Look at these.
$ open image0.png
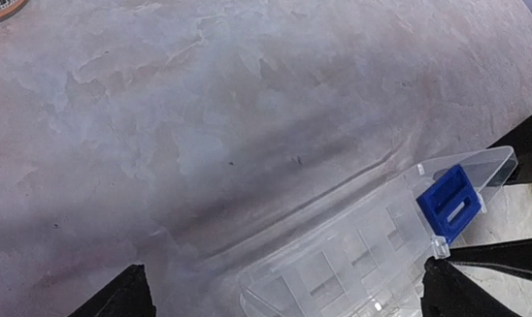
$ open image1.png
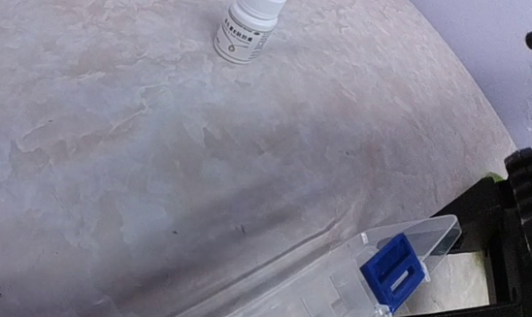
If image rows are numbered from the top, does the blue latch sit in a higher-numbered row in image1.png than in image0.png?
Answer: Yes.
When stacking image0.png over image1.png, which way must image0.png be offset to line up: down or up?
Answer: Down.
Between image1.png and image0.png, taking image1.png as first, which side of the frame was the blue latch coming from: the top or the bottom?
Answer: The bottom.
